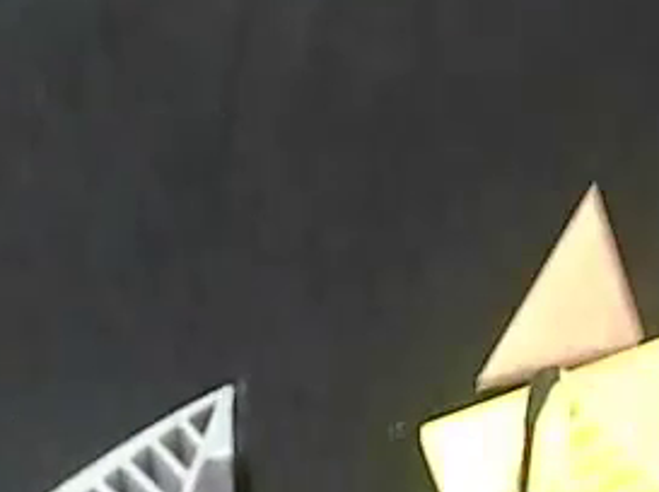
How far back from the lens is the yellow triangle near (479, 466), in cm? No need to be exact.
22 cm.

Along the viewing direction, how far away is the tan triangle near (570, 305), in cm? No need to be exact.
24 cm.

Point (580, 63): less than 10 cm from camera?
No.

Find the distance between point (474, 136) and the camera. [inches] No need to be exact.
10 in.

